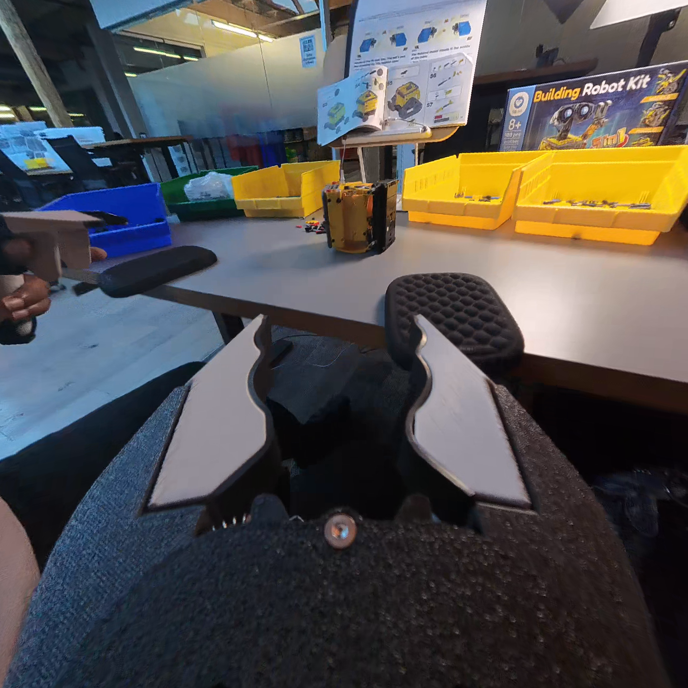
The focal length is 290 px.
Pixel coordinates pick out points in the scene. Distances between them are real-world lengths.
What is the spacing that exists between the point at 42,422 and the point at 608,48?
11.884 feet

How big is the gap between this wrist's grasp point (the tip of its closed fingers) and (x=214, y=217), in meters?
0.863

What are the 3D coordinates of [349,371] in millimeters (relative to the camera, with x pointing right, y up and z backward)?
(25, -122, -1281)

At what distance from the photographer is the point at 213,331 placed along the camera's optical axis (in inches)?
63.96

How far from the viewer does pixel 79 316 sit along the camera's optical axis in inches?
75.43

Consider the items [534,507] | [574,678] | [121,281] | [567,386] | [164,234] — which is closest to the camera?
[574,678]

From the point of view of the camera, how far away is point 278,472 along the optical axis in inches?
3.14

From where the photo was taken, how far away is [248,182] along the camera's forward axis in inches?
32.19

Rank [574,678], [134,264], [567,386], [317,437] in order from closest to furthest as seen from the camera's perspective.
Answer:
[574,678], [567,386], [134,264], [317,437]

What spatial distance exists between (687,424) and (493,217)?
0.453 metres

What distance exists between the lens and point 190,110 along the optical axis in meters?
4.696

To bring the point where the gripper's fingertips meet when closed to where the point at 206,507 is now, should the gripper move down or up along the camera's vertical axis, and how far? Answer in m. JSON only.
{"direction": "down", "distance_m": 0.048}

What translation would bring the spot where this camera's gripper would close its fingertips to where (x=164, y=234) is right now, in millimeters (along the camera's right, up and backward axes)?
(-392, 225, -477)

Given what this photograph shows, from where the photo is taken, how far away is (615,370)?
24.0 centimetres

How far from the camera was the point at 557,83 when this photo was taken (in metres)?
0.618

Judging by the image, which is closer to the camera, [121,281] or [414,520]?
[414,520]

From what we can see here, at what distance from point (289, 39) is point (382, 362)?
4.636 metres

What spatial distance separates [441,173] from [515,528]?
32.15 inches

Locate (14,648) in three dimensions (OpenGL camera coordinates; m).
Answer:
(-0.229, -0.211, -0.201)

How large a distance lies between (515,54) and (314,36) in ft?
7.661

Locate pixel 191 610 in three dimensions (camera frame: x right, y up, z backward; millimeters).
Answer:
(-22, -39, -43)

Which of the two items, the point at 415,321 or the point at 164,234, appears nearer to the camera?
the point at 415,321

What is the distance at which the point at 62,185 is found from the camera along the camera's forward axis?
3602mm

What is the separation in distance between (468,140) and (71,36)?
7.035 metres

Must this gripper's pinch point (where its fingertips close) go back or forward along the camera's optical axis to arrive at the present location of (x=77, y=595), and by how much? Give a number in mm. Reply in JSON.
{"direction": "back", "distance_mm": 106}

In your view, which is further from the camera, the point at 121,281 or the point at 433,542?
the point at 121,281

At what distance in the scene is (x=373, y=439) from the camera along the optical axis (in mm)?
987
